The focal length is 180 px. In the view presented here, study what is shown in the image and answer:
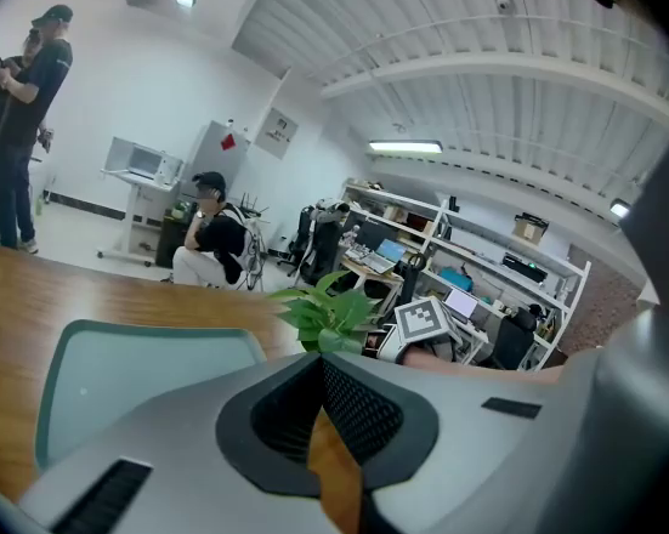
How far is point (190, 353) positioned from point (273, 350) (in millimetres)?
165

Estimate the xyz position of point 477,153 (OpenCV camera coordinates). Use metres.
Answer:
(2.212, -1.691, 2.125)

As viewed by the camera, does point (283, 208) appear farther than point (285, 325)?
Yes

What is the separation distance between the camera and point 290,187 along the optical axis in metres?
2.77

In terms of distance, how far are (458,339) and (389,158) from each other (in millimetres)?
4473

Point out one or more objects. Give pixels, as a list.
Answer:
- plant (329, 312)
- tray (119, 363)

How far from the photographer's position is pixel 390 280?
209.6 cm

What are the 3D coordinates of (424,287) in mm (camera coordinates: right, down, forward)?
(1310, 298, 2547)

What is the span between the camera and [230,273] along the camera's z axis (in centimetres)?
129.2

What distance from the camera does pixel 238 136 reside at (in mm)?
1613

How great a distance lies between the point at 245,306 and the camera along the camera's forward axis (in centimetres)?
44.3

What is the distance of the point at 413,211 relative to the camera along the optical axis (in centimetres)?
319.0

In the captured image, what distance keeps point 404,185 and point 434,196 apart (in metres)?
0.69

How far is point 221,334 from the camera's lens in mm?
317

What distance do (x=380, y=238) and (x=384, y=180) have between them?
2347 mm

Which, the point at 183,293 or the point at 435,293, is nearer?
the point at 183,293

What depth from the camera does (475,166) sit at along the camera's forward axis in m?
2.32

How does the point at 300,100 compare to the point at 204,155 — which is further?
the point at 300,100
